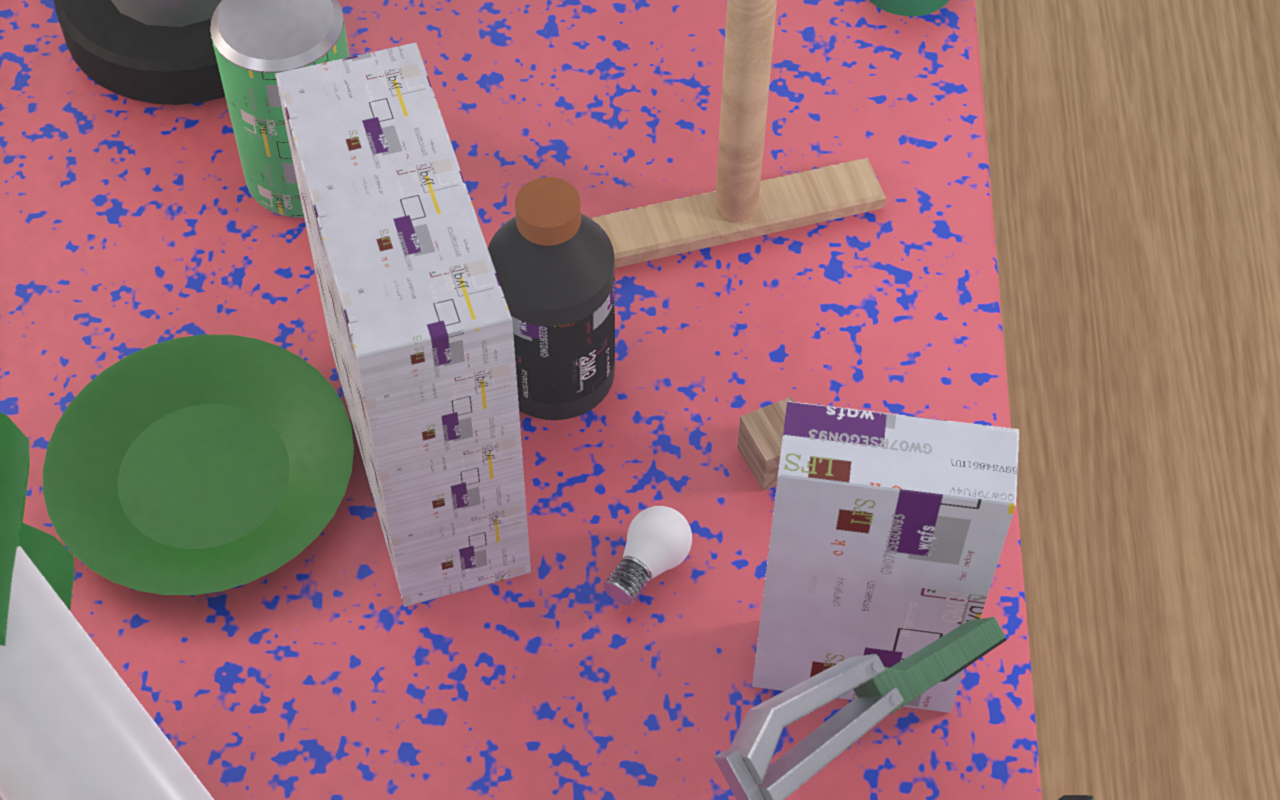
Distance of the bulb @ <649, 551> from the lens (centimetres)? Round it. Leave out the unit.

95

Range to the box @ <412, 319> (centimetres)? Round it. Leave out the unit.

80

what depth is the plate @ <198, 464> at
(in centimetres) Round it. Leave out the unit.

100

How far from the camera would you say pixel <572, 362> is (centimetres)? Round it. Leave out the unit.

98

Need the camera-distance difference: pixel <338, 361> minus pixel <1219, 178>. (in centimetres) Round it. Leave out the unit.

-120

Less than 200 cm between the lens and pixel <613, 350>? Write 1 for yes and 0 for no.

1

